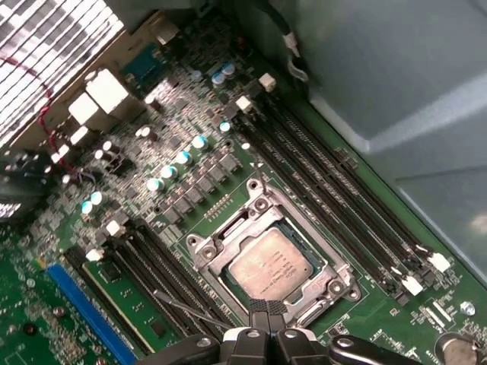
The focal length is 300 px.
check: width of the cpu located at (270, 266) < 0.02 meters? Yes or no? no
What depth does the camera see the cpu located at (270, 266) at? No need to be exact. about 19 centimeters
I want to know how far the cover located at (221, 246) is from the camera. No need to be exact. about 20 centimeters
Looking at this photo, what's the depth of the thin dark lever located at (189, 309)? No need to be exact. about 20 centimeters
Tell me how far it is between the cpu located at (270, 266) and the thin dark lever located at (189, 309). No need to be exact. about 6 centimeters
